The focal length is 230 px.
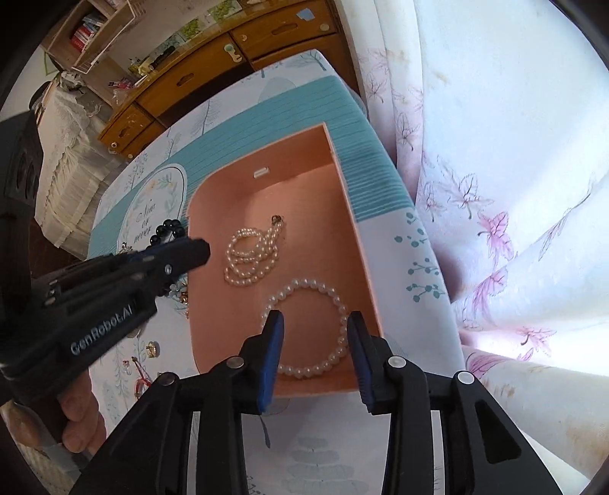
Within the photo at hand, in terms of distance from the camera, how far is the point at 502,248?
0.864 feet

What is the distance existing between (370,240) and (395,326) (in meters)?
0.066

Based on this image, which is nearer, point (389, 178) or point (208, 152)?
point (389, 178)

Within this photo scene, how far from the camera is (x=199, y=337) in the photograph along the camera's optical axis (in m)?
0.150

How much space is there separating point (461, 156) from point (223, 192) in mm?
272

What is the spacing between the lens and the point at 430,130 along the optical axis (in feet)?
0.808

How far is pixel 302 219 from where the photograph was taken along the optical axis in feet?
0.635

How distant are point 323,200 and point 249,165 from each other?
0.071m

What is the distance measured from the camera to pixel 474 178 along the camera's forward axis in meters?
0.230

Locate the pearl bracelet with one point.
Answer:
[306,328]

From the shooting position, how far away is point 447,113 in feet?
0.605

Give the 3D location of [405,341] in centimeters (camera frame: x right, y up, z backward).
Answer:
(6.2, -5.5, -14.5)

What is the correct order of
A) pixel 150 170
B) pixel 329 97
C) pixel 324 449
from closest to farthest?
pixel 324 449, pixel 329 97, pixel 150 170

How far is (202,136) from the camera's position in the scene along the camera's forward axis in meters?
0.299

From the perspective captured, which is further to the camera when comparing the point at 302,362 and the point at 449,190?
the point at 449,190

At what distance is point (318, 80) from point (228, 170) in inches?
7.95

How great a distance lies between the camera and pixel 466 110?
15.7 cm

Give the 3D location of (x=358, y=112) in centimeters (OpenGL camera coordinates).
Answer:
(4.8, 16.2, -21.2)
